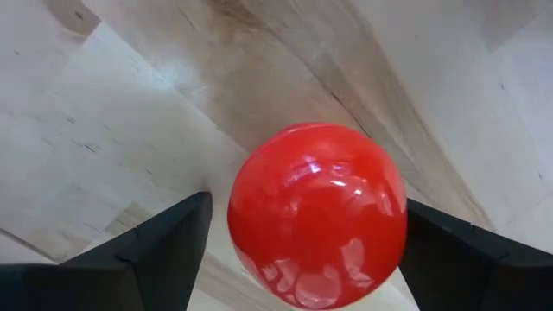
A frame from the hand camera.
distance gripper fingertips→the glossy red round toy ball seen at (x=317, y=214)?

I estimate 40 mm.

